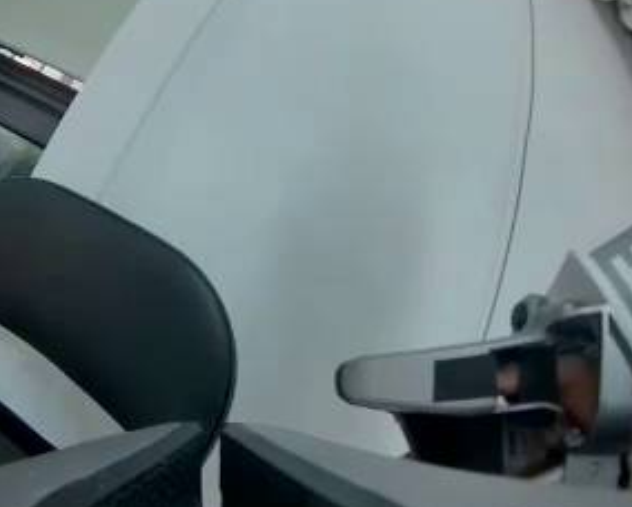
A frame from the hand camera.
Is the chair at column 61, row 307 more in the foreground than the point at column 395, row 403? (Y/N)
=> N.
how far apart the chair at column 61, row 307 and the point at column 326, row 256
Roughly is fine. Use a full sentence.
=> Measured in 3D, the distance from the chair at column 61, row 307 to the point at column 326, row 256 is 38 cm.
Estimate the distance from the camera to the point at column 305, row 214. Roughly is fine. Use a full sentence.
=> The depth of the point at column 305, row 214 is 51 cm.
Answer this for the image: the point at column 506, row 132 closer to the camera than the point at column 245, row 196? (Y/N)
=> N.
